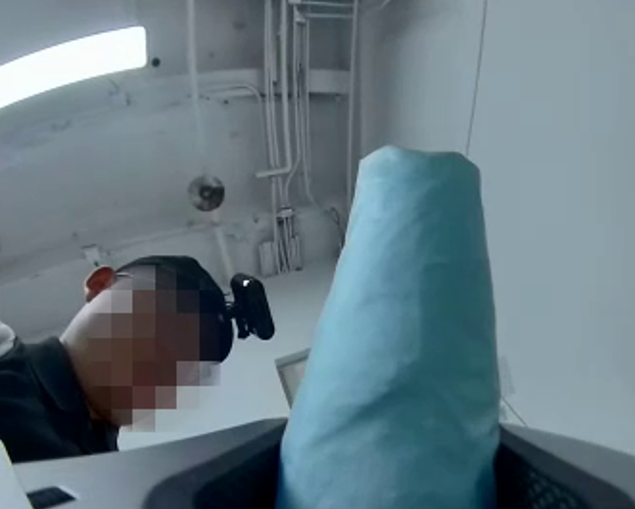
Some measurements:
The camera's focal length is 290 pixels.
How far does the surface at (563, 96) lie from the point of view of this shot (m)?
About 0.658 m.
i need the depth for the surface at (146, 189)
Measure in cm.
It's 190.3 cm away.
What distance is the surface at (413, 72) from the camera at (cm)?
Somewhere near 136.0 cm.
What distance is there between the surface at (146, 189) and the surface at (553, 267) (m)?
That's roughly 2.303 m.
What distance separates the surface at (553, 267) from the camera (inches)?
I'd estimate 31.9 in.
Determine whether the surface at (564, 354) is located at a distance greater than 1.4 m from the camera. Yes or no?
No.
